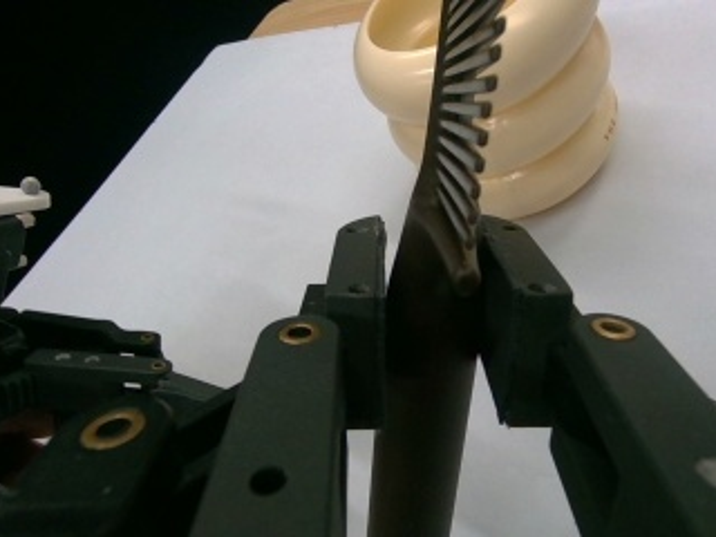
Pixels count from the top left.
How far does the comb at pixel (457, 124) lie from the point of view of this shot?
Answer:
0.087 meters from the camera.
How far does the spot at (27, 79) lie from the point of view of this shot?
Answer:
0.810 meters from the camera.
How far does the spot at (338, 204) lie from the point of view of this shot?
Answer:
0.312 meters from the camera.
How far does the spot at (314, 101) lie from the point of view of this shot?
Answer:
0.401 meters from the camera.
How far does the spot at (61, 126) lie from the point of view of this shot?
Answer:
0.845 meters from the camera.
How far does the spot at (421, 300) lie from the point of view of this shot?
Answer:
0.090 meters from the camera.
